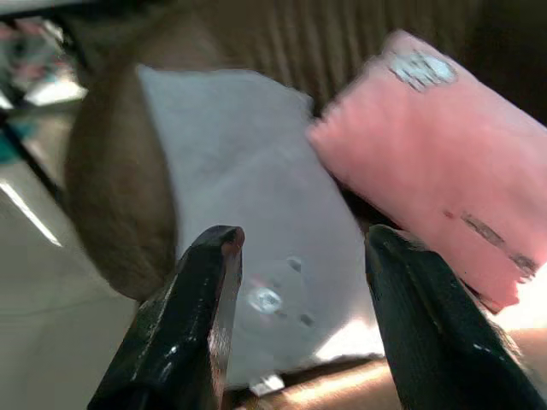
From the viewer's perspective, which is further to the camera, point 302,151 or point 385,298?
point 302,151

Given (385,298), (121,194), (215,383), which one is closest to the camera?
(215,383)

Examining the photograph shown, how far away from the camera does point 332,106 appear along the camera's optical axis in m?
0.466

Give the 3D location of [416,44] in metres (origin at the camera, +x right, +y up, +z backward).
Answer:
(0.199, 0.229, -0.495)

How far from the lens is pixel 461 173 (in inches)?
16.52

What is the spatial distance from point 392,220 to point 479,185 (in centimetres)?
11.8

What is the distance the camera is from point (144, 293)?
489 millimetres

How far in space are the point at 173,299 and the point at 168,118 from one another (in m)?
0.375

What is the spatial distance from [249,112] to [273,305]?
21.2cm

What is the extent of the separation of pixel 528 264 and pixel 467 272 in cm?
6.5

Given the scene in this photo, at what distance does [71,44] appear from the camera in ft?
2.808

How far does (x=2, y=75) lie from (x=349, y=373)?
1.024 metres

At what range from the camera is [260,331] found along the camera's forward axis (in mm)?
346

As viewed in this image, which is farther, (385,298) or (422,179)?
(422,179)

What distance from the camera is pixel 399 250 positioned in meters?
0.079

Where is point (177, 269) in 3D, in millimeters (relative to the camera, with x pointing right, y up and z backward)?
(-21, -14, -74)

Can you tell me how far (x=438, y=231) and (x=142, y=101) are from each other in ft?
1.349

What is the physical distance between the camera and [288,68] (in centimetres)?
56.9

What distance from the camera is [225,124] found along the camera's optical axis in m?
0.388

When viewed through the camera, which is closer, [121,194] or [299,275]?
[299,275]

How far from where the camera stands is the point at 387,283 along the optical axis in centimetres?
8.5

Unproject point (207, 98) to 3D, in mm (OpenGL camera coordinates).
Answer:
(-80, 122, -399)

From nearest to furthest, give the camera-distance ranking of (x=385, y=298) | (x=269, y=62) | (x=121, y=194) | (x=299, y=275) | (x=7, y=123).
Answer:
(x=385, y=298) → (x=299, y=275) → (x=121, y=194) → (x=269, y=62) → (x=7, y=123)
